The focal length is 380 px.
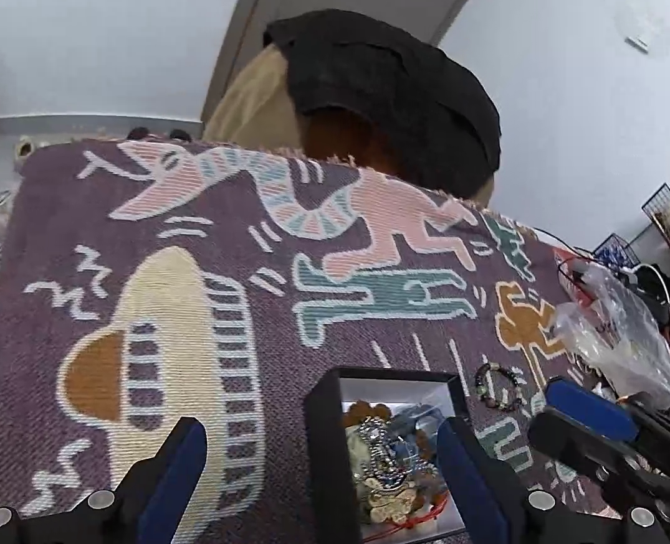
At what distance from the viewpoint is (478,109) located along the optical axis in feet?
2.118

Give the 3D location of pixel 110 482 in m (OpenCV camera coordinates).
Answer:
(-0.132, 0.120, 0.171)

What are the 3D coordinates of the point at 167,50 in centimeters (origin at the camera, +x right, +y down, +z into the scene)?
(-63.7, -90.1, 123.4)

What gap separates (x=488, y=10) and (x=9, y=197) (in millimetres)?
1691

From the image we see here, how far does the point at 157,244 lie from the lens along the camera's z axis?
11.61 inches

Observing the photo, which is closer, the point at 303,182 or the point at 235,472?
the point at 235,472

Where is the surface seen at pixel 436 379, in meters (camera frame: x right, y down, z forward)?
(0.073, 0.076, 0.259)

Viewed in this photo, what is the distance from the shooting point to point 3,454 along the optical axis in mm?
141

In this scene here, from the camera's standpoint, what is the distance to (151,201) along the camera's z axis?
0.319 m

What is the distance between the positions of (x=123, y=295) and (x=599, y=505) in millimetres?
546

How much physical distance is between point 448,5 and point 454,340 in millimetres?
1644

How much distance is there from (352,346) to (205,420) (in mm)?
137

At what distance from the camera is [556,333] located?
450 mm

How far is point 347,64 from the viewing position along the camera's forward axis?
0.531 meters

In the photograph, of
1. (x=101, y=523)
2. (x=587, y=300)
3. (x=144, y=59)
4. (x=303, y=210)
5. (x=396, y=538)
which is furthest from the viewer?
(x=144, y=59)

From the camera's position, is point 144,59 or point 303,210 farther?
point 144,59

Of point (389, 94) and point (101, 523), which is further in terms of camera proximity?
point (389, 94)

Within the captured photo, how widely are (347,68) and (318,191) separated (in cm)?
25.7

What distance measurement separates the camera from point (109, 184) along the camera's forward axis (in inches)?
11.96

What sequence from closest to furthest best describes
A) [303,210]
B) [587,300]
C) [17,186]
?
[17,186], [303,210], [587,300]

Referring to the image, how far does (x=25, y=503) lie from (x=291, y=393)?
0.200m

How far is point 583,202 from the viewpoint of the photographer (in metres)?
0.945

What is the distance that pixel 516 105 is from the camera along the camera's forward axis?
115.9cm
